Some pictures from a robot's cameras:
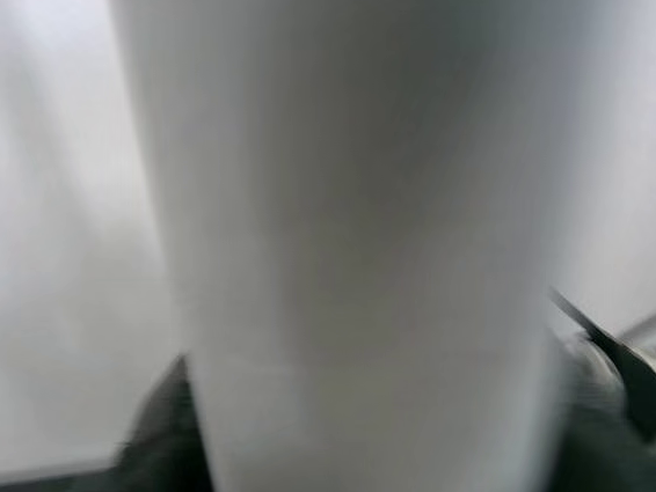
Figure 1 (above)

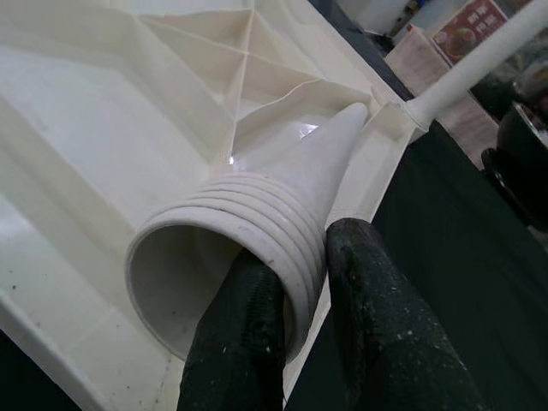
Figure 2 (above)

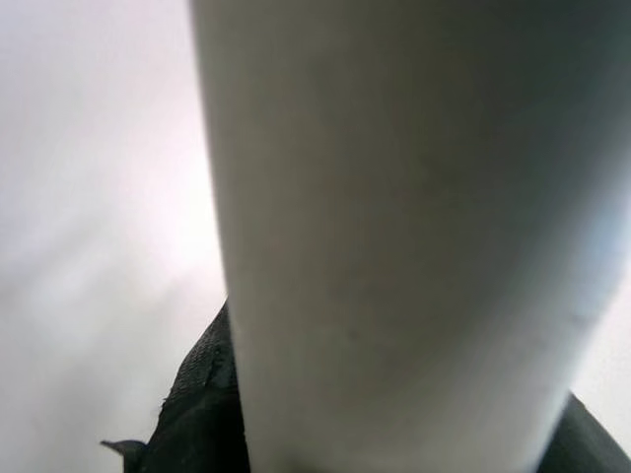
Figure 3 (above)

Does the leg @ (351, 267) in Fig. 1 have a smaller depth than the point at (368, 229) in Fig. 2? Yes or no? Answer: Yes.
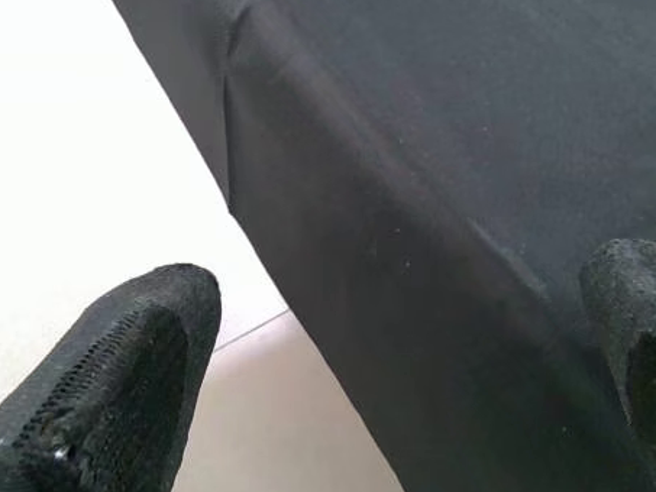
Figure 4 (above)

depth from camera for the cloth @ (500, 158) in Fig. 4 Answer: 14.5 centimetres.
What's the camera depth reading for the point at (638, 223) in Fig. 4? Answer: 13.5 centimetres.
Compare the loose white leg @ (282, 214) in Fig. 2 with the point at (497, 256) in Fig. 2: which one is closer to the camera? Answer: The loose white leg @ (282, 214) in Fig. 2.
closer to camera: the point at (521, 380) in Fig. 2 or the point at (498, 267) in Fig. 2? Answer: The point at (521, 380) in Fig. 2.
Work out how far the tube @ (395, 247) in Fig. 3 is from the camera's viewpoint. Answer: 6.9 centimetres.
